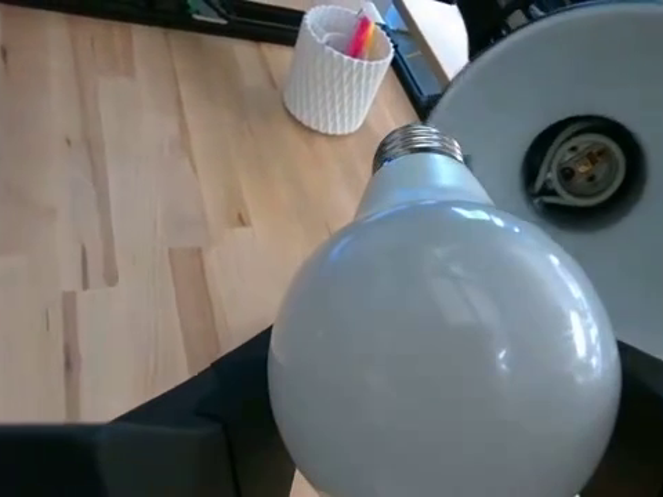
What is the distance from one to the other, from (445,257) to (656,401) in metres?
0.04

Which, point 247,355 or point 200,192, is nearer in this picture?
point 247,355

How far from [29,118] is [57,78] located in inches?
2.70

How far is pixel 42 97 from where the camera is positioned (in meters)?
0.51

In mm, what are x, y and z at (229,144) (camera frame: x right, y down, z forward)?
(-120, -126, 556)

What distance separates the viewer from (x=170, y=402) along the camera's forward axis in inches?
2.56

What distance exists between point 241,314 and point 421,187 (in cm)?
36.9

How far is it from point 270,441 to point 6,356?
37.6 cm

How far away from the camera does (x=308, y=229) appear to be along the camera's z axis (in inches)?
20.51

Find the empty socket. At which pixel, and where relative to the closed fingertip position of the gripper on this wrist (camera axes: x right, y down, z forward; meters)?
(575, 164), offset (0.102, -0.062, 0.109)

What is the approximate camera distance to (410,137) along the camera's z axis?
13.0 cm

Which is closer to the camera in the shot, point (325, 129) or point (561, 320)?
point (561, 320)

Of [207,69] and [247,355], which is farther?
[207,69]

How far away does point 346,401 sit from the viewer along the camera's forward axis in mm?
63

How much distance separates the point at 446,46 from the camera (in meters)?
0.94

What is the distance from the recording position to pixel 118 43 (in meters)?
0.59

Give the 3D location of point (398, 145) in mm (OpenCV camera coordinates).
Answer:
(19, -29, 127)

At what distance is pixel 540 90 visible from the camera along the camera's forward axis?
0.20 meters
